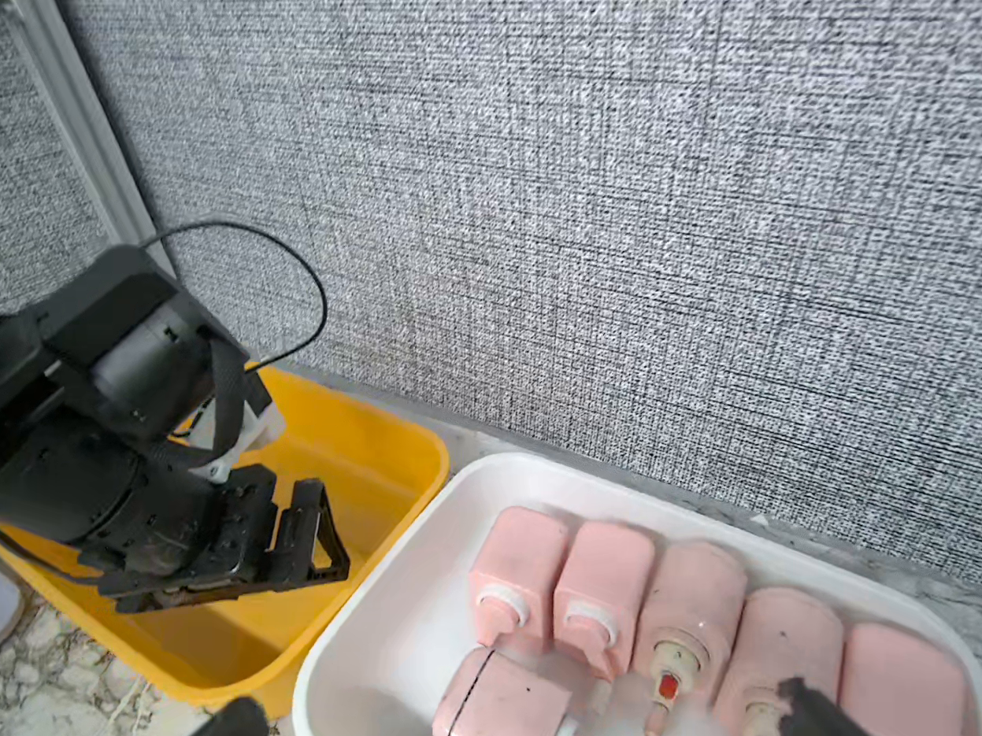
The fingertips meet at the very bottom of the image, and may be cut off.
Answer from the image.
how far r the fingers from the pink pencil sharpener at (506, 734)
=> ~0.202 metres.
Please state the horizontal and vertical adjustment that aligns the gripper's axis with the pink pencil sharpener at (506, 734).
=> Left by 0.009 metres; down by 0.165 metres.
